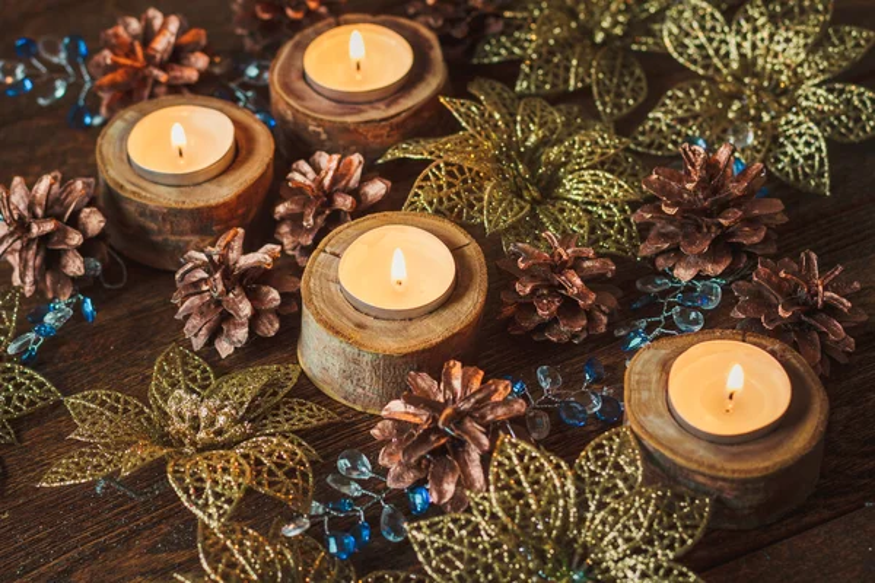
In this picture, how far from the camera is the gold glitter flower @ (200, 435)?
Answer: ~60 centimeters.
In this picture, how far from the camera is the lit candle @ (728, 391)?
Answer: ~58 centimeters.
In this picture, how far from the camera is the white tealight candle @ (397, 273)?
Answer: ~61 centimeters.
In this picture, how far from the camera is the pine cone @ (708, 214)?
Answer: ~63 centimeters.
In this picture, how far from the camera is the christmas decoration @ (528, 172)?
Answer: ~66 centimeters.
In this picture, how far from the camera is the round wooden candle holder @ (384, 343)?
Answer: ~59 centimeters.
